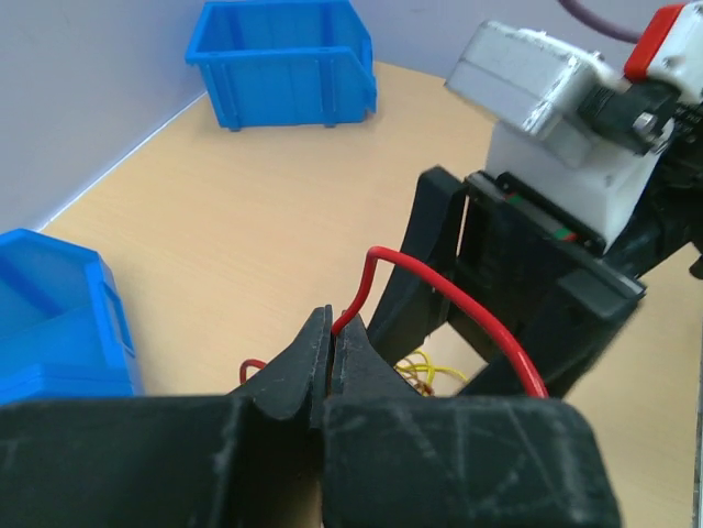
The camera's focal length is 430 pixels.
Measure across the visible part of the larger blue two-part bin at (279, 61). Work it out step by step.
True span ~ 24.1 cm
Edge pixels: (199, 67), (371, 59)
Apparent span = sqrt((371 - 199)**2 + (67 - 59)**2) = 172 px
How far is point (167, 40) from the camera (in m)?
0.577
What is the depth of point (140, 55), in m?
0.549
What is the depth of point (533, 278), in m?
0.161
